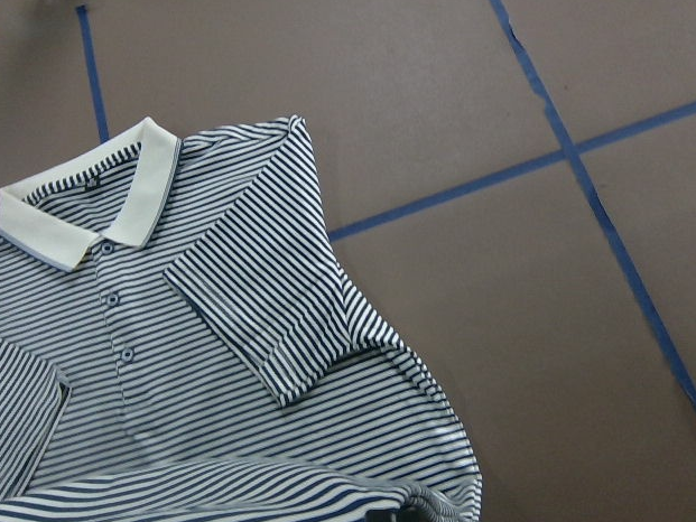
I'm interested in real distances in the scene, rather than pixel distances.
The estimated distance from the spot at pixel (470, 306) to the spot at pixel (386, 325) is 0.07 m.
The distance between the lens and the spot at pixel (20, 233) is 0.48 m.
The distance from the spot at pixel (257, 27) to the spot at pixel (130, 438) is 0.40 m.
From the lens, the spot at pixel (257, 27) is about 0.52 m away.
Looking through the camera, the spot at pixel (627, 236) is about 0.41 m away.
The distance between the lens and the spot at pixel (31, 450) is 0.42 m.
